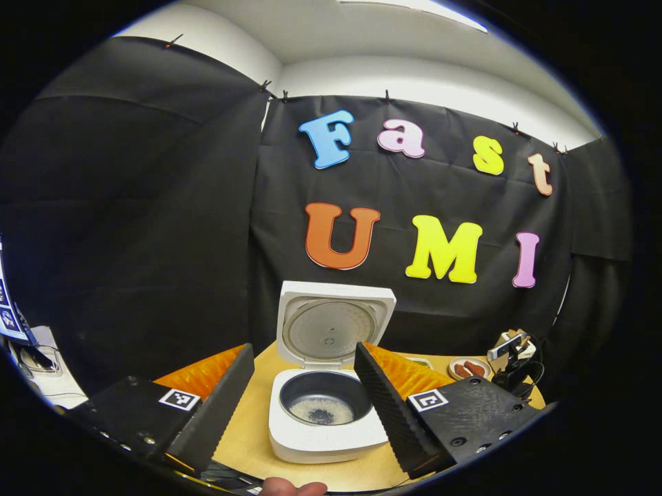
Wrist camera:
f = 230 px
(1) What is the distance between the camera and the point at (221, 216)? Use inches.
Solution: 29.8 inches
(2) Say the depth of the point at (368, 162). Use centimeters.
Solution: 85.9 centimeters
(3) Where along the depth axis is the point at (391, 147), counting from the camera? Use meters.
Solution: 0.833 meters
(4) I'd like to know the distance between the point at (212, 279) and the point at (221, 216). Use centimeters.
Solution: 27.7 centimeters
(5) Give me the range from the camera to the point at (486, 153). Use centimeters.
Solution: 74.1 centimeters
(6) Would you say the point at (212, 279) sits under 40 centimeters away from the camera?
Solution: No
